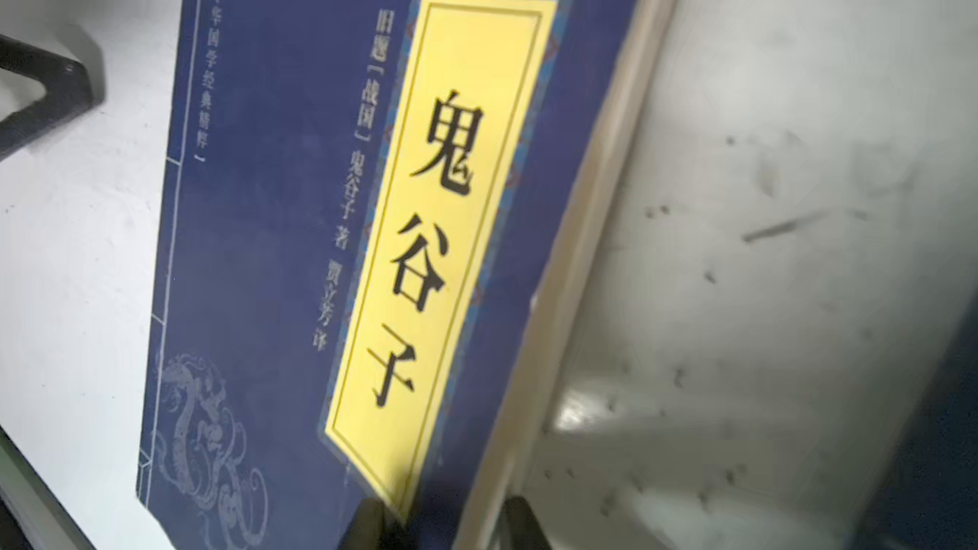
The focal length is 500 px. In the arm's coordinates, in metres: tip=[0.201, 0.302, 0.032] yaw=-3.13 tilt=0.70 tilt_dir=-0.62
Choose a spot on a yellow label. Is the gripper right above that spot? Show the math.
Yellow label: pixel (480, 37)
Spot straight below the gripper: (436, 520)
Gap right in the picture: about 0.008 m
Gap up in the picture: about 0.084 m
Picture right, in the arm's axes = (cos(yaw), sin(yaw)) = (cos(-3.13), sin(-3.13)) = (-1.000, -0.012)
Picture up, in the arm's axes = (-sin(yaw), cos(yaw)) = (0.012, -1.000)
Move = gap right * picture right + gap up * picture up = 0.008 * (-1.000, -0.012) + 0.084 * (0.012, -1.000) = (-0.007, -0.084) m
Target = tip + move = (0.201, 0.302) + (-0.007, -0.084) = (0.194, 0.218) m
Distance to move = sqrt((-0.007)^2 + (-0.084)^2) = 0.084 m
Lined up (within 0.02 m)? 0.084 >= 0.02, so no
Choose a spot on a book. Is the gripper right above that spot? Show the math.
Book: pixel (422, 37)
Spot straight below the gripper: (436, 520)
Gap right in the picture: about -0.006 m
Gap up in the picture: about 0.086 m
Picture right, in the arm's axes = (cos(yaw), sin(yaw)) = (cos(-3.13), sin(-3.13)) = (-1.000, -0.012)
Picture up, in the arm's axes = (-sin(yaw), cos(yaw)) = (0.012, -1.000)
Move = gap right * picture right + gap up * picture up = -0.006 * (-1.000, -0.012) + 0.086 * (0.012, -1.000) = (0.007, -0.086) m
Target = tip + move = (0.201, 0.302) + (0.007, -0.086) = (0.208, 0.216) m
Distance to move = sqrt(0.007^2 + (-0.086)^2) = 0.086 m
Lined up (within 0.02 m)? 0.086 >= 0.02, so no
